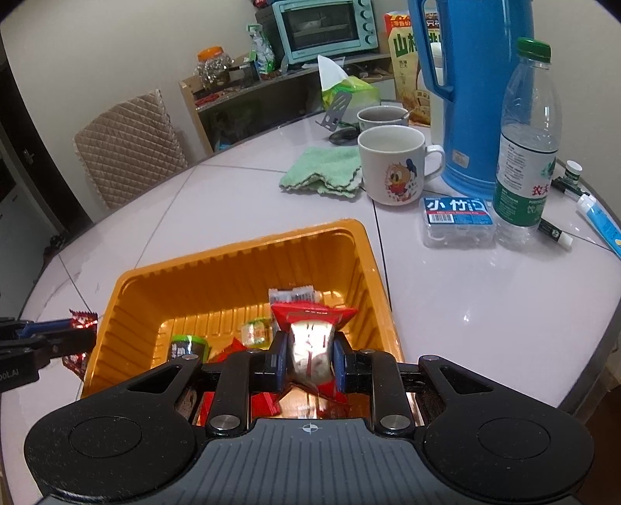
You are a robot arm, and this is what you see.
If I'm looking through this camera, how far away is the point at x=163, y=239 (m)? I'd estimate 0.430 m.
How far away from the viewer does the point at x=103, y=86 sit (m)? 0.870 m from the camera.
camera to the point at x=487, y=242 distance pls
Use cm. Roughly 28.5 cm.
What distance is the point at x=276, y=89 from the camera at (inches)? Its depth is about 49.6 in.
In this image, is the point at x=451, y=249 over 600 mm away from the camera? No.
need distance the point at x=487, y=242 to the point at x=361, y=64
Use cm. It comes to 118.3 cm.
